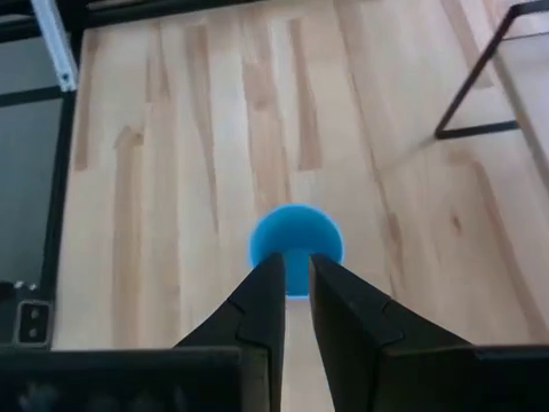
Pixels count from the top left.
Please report how much more distance separates the camera from the surface at 21,127 than from the blue cup at 295,247.
A: 0.841 m
B: 0.249 m
C: 0.457 m
D: 0.135 m
-> A
What's the distance from my viewpoint to the surface at 97,343?
A: 0.220 m
B: 0.125 m
C: 0.682 m
D: 0.387 m
-> D
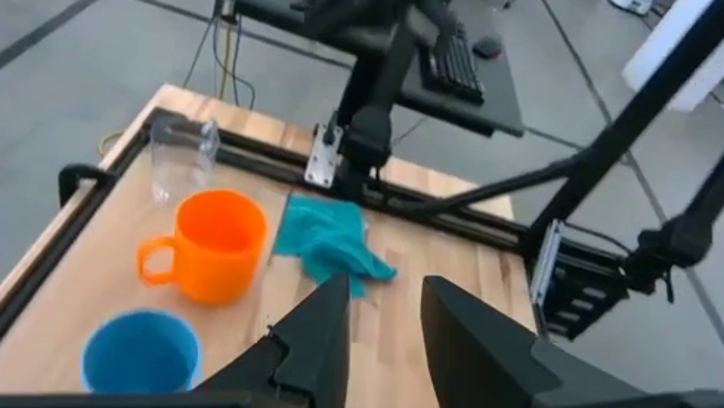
Please report how much more distance separates the camera from the surface at 83,293 than from the surface at 266,365.
A: 0.202 m
B: 0.385 m
-> B
What's the distance from my viewpoint to the surface at 226,129?
A: 0.899 m
B: 0.208 m
C: 0.433 m
-> A
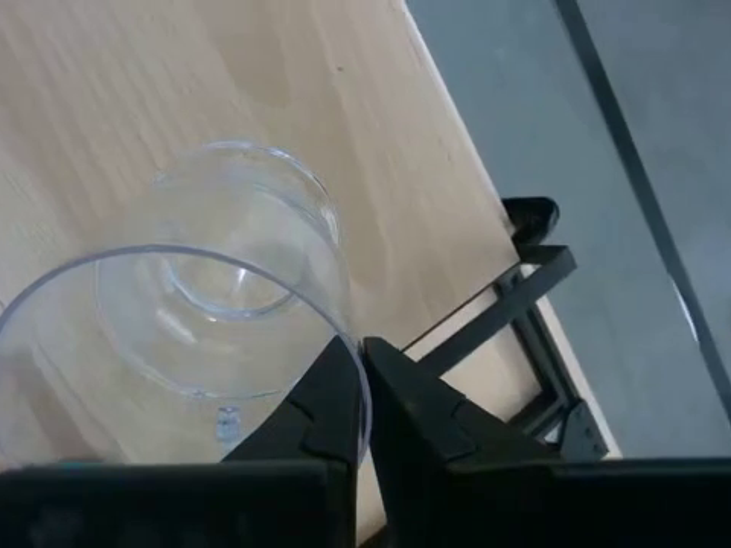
Please report how much more distance separates the camera from the surface at 498,31 than from the surface at 44,256.
A: 0.196 m
B: 0.362 m
C: 1.244 m
D: 0.671 m
-> C
What's the distance from my viewpoint to the surface at 573,28?
A: 1.527 m
B: 0.744 m
-> A
